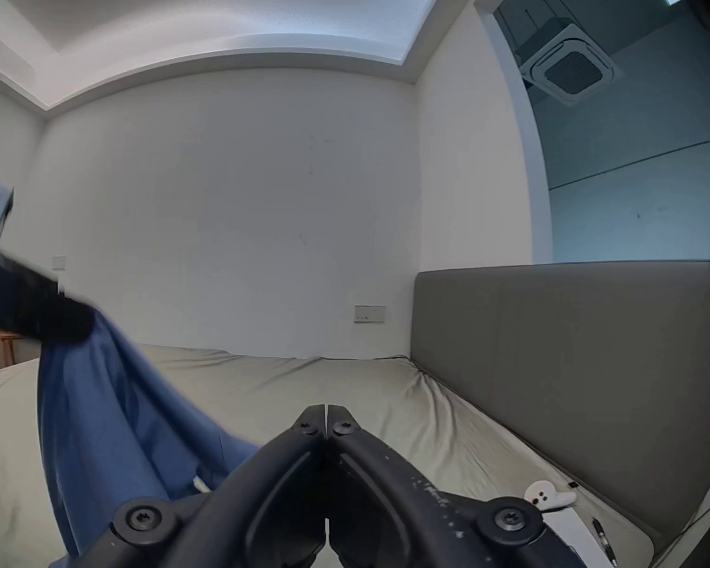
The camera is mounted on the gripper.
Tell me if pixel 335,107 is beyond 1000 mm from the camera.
Yes.

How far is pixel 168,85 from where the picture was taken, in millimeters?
About 1197 mm from the camera.

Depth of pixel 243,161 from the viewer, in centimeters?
Somewhere near 132.8 cm.

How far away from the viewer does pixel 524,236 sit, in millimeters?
740 mm from the camera.

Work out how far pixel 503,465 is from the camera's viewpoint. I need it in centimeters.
About 48.9 cm from the camera.

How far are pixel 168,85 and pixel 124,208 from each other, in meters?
I'd say 0.949 m.

